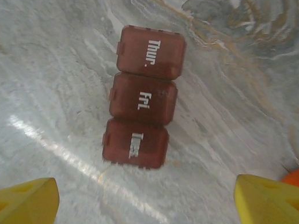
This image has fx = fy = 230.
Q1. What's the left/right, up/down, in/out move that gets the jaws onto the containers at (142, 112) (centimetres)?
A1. Move 0.2 centimeters to the left, 0.7 centimeters up and 5.3 centimeters forward.

